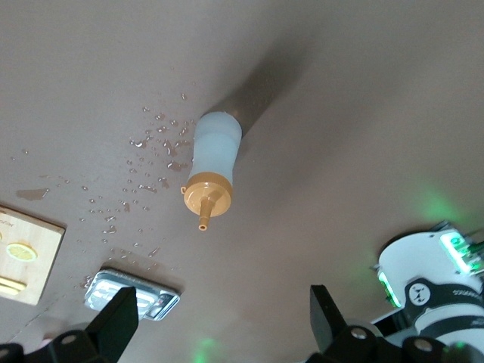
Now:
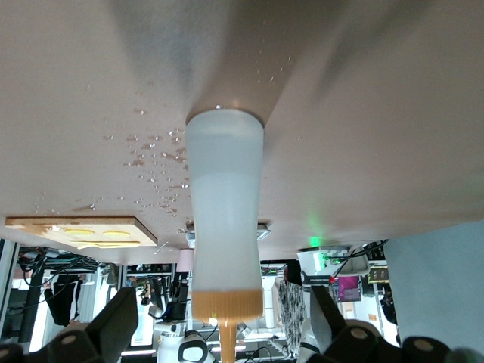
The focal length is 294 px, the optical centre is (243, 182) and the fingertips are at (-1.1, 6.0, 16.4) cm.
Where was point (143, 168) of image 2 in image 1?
[139, 151]
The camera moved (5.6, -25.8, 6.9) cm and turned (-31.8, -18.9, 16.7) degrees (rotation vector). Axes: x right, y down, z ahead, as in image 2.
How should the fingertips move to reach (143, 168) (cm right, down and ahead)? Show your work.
Match in image 1: (139, 151)
Lens distortion: small
Corrected for the turn = (139, 151) rotated by (31.8, 18.9, -16.7) degrees = (199, -10)
Parallax in y = -10 - 168 = -178 px
Pixels from centre = -10 - 182 = -192 px
Depth = (focal length × move down - pixels from centre × move ahead) / parallax = (294 × (-25.8) - (-192) × 6.9) / (-178) = (-7585.2 - (-1324.8)) / (-178) = -6260.4 / (-178) = 35.2 cm
Right of the camera = (x - centre x) × depth / focal length = (143 - 243) × 35.2 / 294 = -12.0 cm
Down from the camera = (y - centre y) × depth / focal length = (168 - 182) × 35.2 / 294 = -1.7 cm
From the fingertips = (right, down, depth) - fingertips = (-12.0, -1.7, 35.2) - (-1.1, 6.0, 16.4) = (-10.9, -7.7, 18.8) cm
Between the fingers? no
